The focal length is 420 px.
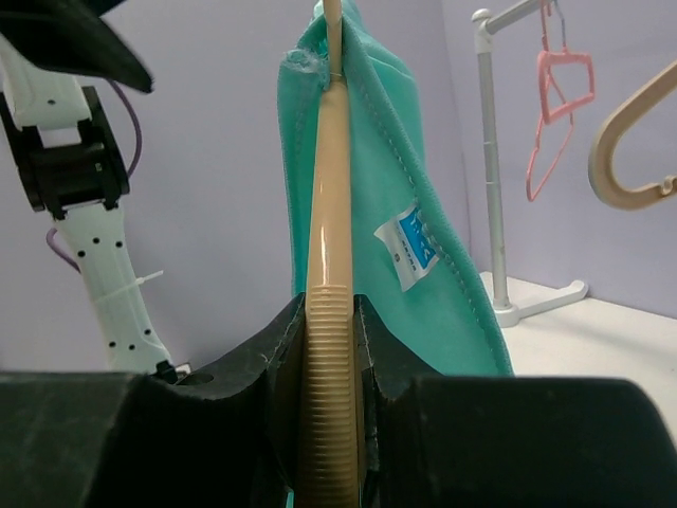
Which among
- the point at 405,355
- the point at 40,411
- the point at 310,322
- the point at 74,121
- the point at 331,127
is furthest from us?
the point at 74,121

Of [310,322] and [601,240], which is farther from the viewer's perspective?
[601,240]

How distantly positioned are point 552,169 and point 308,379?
2.765 ft

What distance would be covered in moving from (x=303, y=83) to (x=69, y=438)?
0.495ft

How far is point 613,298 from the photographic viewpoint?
29.65 inches

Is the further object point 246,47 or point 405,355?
point 246,47

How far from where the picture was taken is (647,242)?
67.6 cm

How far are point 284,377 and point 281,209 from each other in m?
0.775

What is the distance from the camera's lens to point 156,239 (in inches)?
29.27

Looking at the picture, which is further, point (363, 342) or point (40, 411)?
point (363, 342)

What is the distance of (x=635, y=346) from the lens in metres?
0.610

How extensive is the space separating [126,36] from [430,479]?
0.835 m

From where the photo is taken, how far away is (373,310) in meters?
0.122

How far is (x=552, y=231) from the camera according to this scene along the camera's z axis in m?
0.836

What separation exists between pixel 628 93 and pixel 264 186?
635mm

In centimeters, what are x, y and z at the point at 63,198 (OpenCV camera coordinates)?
(-28.1, -5.2, 40.7)

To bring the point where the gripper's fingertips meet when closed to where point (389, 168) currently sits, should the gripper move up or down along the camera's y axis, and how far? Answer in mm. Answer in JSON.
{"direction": "up", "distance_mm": 51}

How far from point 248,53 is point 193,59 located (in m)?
0.100

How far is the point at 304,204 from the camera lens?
0.165 metres

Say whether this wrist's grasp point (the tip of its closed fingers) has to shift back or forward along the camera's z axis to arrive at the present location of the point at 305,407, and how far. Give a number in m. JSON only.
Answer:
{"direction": "back", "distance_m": 0.077}

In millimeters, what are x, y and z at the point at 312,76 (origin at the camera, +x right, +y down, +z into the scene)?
(-13, -66, 158)

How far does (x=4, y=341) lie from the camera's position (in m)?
0.678

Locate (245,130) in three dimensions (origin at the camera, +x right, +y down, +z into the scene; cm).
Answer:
(-19.2, -22.7, 78.2)

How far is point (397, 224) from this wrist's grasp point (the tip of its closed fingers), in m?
0.041

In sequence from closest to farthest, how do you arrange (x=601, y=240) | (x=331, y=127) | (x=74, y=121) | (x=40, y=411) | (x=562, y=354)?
(x=40, y=411) < (x=331, y=127) < (x=74, y=121) < (x=562, y=354) < (x=601, y=240)

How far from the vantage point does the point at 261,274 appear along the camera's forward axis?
836 mm

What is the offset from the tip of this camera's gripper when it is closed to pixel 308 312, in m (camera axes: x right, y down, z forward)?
(-0.006, -0.001, -0.029)
